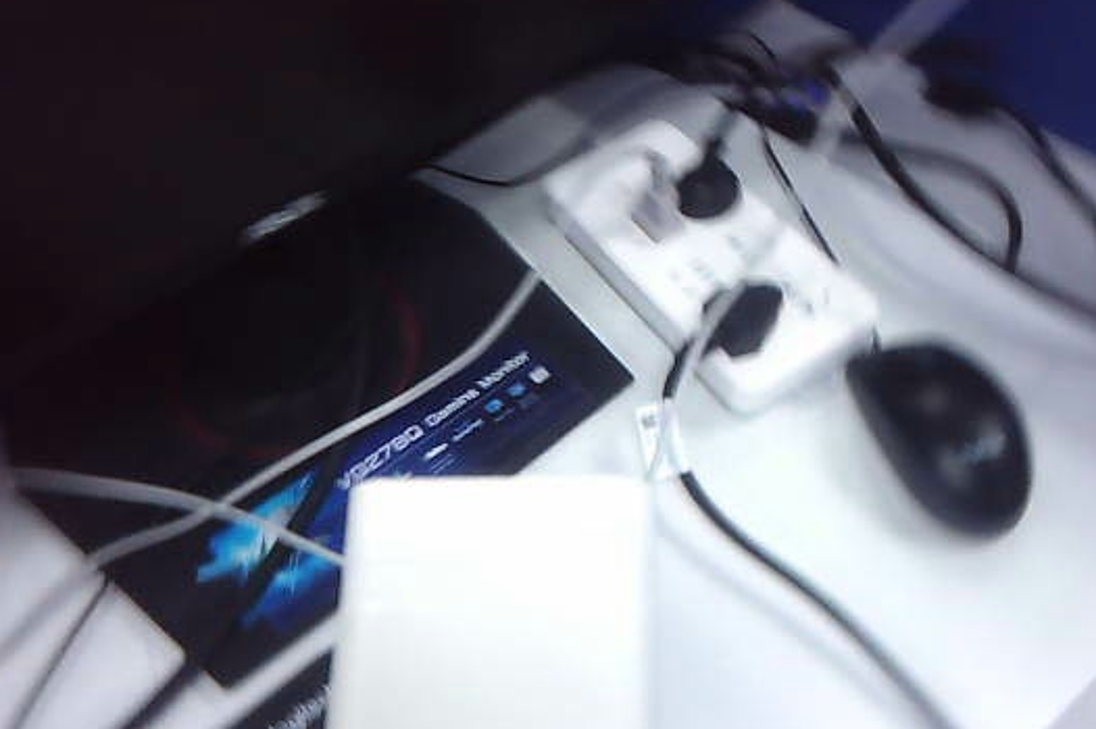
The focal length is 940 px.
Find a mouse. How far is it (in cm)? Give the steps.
Location: (940, 438)
Edges: (897, 346), (1008, 527)
Apparent span = √((1008 − 897)² + (527 − 346)²) = 212 px
True span ≈ 9.8 cm
Distance = focal length × true span / apparent span = 940 × 9.8 / 212 = 43.5 cm
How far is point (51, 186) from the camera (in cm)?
28.6
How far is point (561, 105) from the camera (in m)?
0.61
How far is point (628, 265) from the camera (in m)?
0.50
